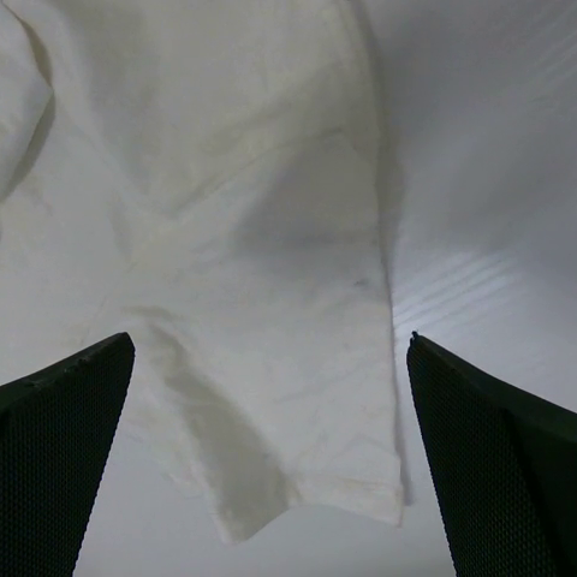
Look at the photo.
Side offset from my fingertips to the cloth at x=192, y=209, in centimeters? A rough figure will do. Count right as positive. -3
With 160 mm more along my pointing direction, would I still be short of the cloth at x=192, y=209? no
